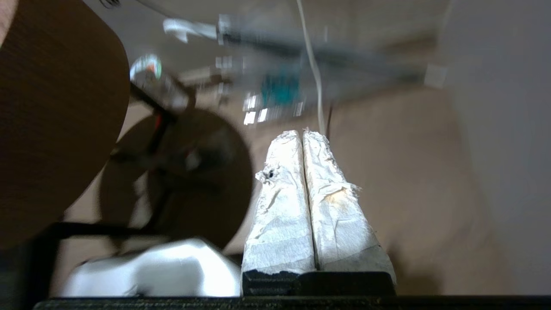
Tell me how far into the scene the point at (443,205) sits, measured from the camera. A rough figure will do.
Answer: 716 millimeters
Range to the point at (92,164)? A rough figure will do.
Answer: 357 millimeters
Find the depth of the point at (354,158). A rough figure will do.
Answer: 775 millimeters
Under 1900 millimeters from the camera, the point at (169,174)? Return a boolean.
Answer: true
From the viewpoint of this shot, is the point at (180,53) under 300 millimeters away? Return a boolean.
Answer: false
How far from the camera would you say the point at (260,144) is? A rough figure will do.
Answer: 835 millimeters
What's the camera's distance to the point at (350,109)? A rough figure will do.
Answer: 806 millimeters
